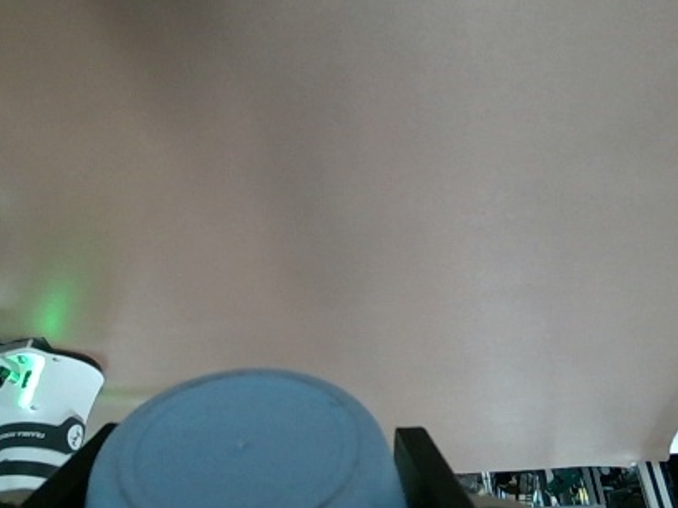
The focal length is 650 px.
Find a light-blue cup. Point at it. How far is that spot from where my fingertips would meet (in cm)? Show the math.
Where the fingertips would meet: at (265, 471), depth ~ 16.4 cm
Light-blue cup: at (246, 495), depth ~ 12.9 cm
Ahead = object depth - fingertip depth = 12.9 - 16.4 = -3.5 cm
Right of the fingertips ~ -0.2 cm
Down from the fingertips ~ -0.8 cm
Distance = sqrt(ahead**2 + right**2 + down**2) = sqrt((-3.5)**2 + (-0.2)**2 + (-0.8)**2) = 3.6 cm
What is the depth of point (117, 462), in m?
0.138
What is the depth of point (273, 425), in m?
0.147
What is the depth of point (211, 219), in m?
0.699
